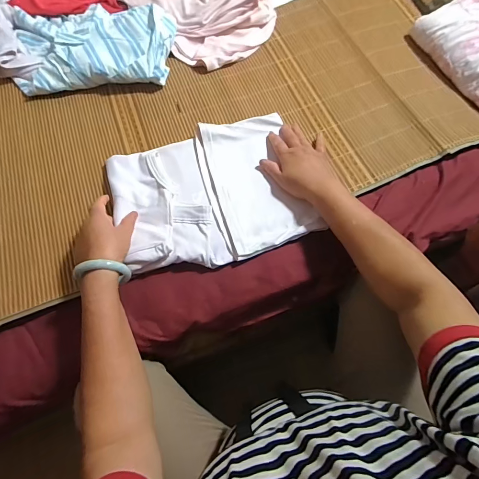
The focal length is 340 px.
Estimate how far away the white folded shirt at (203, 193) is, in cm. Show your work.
Endpoints: (131, 271), (310, 206)
Actual span ≈ 32.7 cm
Span in pixels = √((310 − 131)² + (271 − 206)²) = 190 px
Distance = focal length × actual span ÷ span in pixels = 340 × 32.7 ÷ 190 = 58.5 cm
